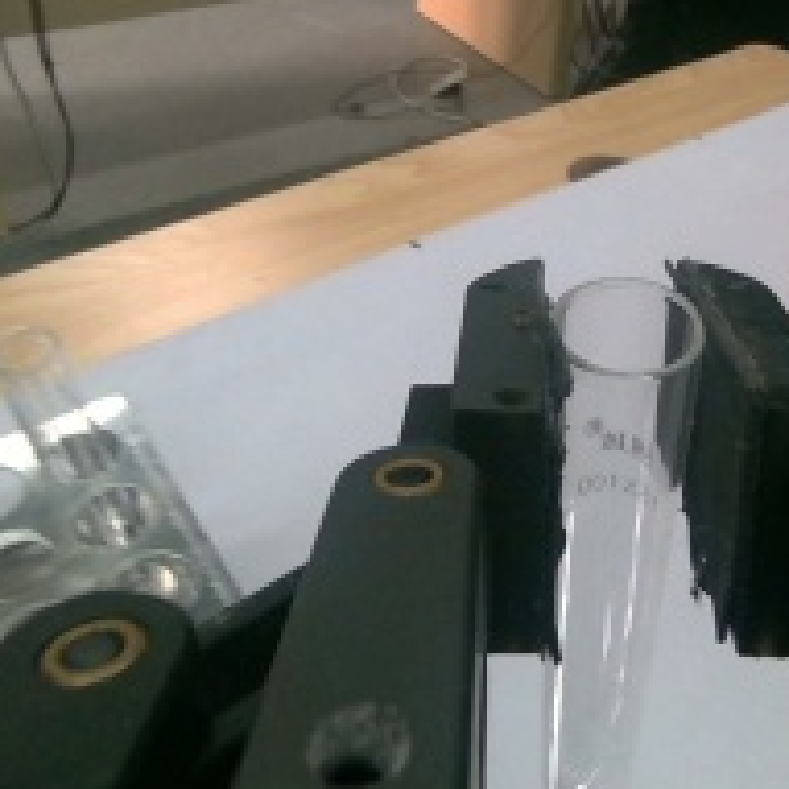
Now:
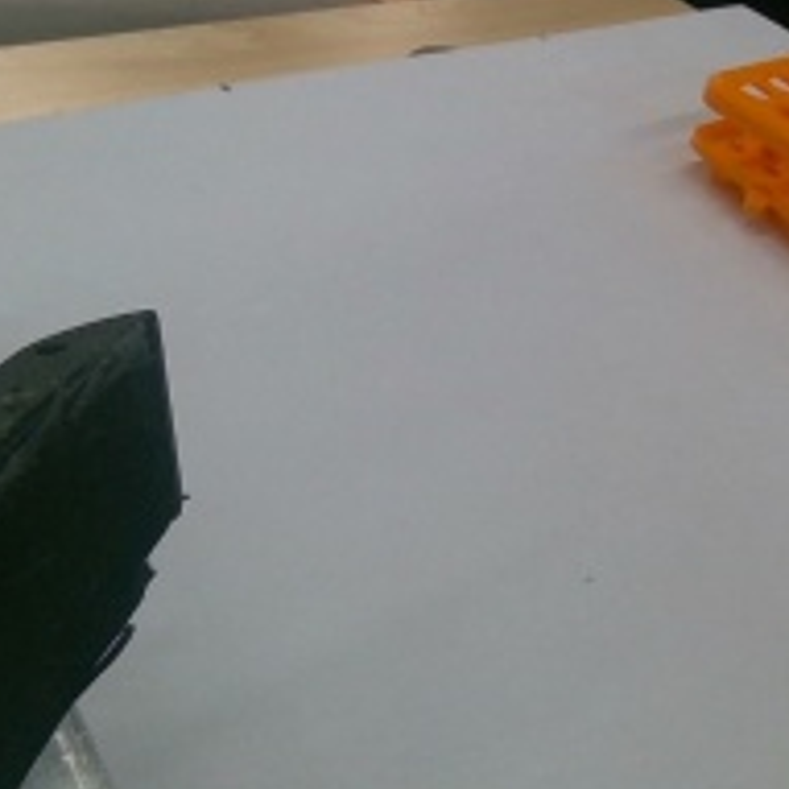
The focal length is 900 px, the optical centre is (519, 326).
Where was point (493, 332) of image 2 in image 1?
hidden
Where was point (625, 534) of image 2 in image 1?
out of view
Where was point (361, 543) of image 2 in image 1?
[654, 755]
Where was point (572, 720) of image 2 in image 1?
out of view
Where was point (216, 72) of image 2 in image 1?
[394, 215]
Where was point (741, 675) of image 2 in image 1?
out of view
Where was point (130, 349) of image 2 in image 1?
on the gripper
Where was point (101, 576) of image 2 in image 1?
on the gripper
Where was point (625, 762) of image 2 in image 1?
out of view
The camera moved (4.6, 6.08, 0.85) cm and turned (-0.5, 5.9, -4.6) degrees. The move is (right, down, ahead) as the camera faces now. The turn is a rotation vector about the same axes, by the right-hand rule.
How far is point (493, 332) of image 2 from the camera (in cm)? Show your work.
In image 1: hidden, so can't triangulate
Estimated depth ≈ 32.5 cm
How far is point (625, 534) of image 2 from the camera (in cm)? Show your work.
In image 1: out of view, so can't triangulate
Estimated depth ≈ 26.8 cm
